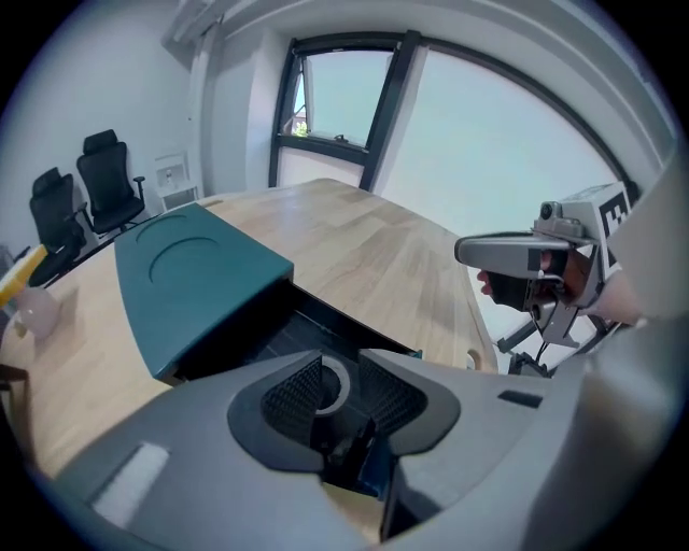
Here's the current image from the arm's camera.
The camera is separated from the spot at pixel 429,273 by 35 cm.
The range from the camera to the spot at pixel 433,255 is 43 cm.
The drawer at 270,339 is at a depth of 16 cm.
